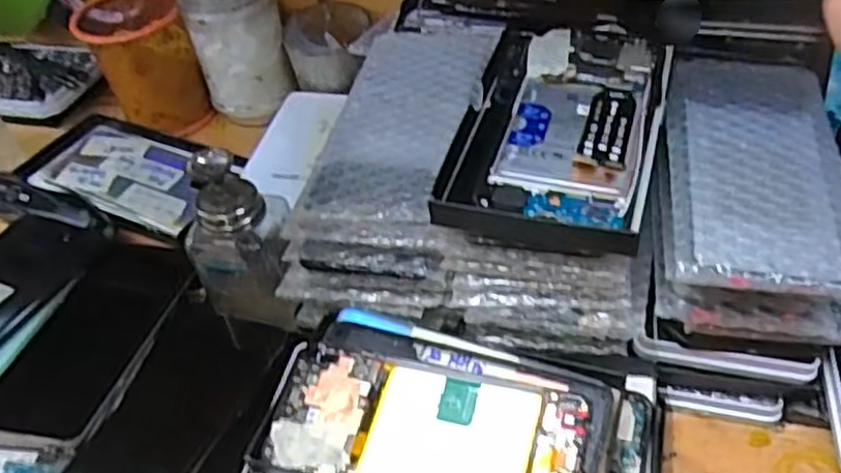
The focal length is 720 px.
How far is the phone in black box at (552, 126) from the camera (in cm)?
38.4
